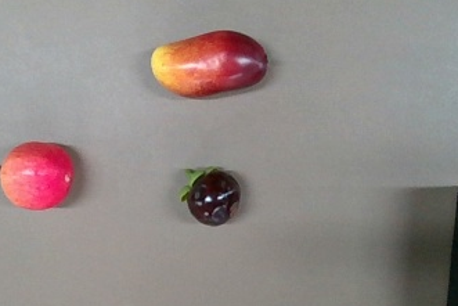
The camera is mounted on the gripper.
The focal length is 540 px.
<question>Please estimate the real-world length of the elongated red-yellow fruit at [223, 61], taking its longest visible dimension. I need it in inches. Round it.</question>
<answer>5 in</answer>
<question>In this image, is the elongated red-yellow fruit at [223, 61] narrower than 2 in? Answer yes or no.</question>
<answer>no</answer>
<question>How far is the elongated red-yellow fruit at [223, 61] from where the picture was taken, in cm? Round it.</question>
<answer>55 cm</answer>
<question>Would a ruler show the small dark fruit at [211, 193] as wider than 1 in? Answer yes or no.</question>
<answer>yes</answer>
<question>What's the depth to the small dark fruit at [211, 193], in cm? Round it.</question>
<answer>57 cm</answer>
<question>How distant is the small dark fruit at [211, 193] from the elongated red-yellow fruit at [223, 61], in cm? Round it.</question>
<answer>14 cm</answer>
